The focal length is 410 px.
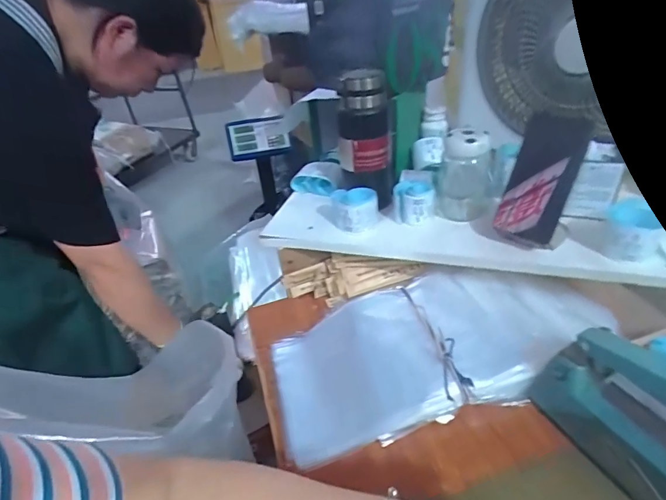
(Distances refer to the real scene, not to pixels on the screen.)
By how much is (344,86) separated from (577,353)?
1.459 feet

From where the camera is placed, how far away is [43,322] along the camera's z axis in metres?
0.83

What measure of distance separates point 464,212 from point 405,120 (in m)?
0.18

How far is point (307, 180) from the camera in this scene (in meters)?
0.74

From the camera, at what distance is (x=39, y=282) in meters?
0.79

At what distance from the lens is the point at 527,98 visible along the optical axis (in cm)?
69.0

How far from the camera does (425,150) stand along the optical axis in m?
0.70

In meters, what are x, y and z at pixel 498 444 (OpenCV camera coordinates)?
(0.201, 0.237, 0.497)

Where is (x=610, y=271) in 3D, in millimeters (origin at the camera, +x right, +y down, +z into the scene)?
(347, 27, 512)

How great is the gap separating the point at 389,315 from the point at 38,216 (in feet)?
2.06

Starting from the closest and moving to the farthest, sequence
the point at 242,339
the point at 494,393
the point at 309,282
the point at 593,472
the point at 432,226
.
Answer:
the point at 593,472 < the point at 494,393 < the point at 432,226 < the point at 309,282 < the point at 242,339

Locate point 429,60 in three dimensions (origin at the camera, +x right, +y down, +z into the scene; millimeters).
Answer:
(159, -312, 673)

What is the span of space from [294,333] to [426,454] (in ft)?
0.81

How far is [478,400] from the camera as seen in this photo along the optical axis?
19.39 inches

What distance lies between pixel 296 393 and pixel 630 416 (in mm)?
380

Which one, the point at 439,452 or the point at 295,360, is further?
the point at 295,360

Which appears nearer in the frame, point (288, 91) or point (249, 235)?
point (249, 235)

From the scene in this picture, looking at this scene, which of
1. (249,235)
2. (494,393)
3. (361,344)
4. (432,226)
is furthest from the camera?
(249,235)

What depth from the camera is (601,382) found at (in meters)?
0.43

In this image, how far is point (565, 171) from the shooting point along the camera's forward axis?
1.707 ft

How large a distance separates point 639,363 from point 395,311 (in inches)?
11.31

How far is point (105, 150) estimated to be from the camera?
6.816ft
